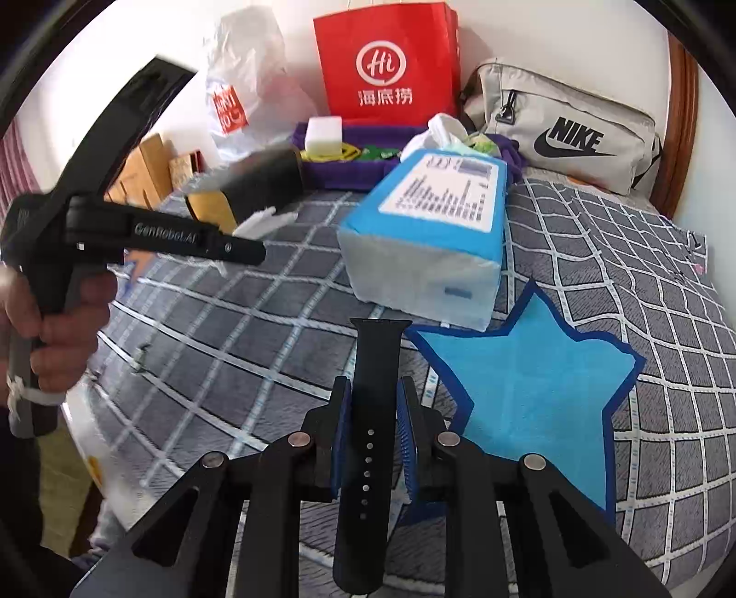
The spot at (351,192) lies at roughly 297 mm from the camera.
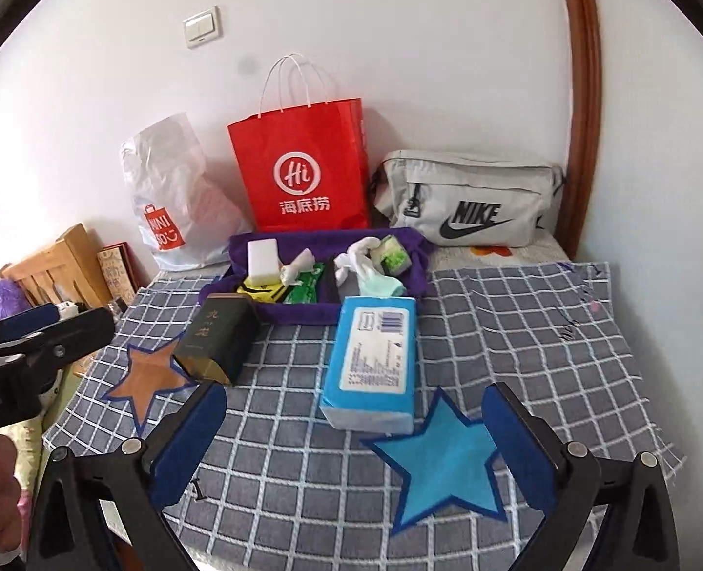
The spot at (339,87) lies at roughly 507 mm from the camera.
